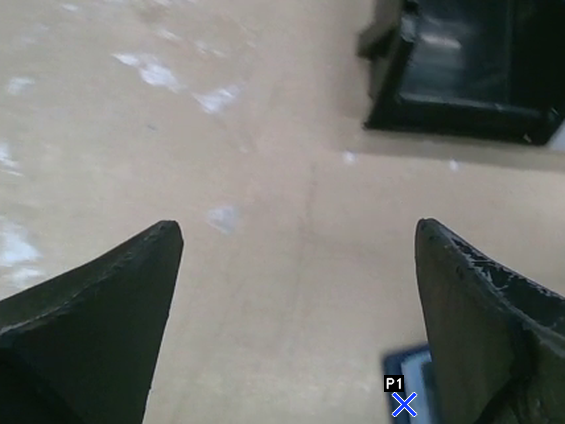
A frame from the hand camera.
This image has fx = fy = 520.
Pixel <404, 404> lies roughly 22 centimeters from the fingertips.
